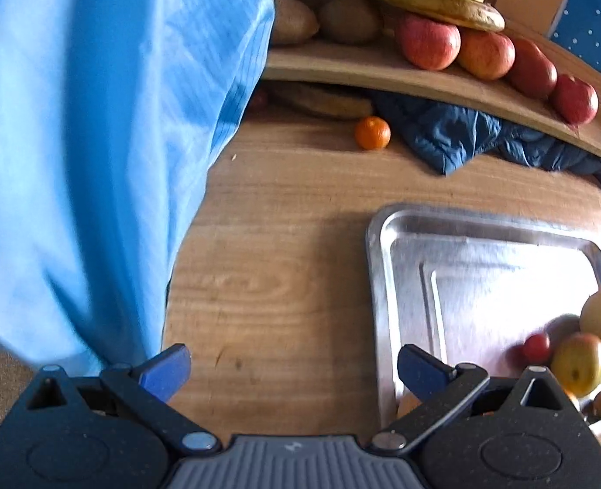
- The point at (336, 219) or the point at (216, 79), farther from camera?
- The point at (336, 219).
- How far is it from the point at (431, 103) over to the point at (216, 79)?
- ~20.6 centimeters.
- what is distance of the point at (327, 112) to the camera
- ~31.8 centimeters.
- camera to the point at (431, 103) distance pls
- ~28.1 centimeters.
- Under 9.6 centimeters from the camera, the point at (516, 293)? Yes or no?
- No.
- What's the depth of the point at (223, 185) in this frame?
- ~26.1 centimeters.
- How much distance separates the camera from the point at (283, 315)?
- ~20.9 centimeters.
